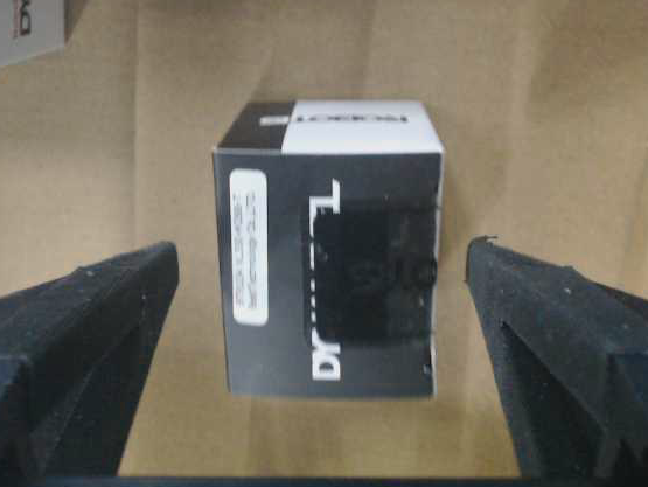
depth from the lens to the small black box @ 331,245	15.9cm
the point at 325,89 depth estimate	20.1cm
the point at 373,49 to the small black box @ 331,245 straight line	6.4cm
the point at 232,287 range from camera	16.3cm
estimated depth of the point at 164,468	24.6cm
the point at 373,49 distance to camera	19.7cm
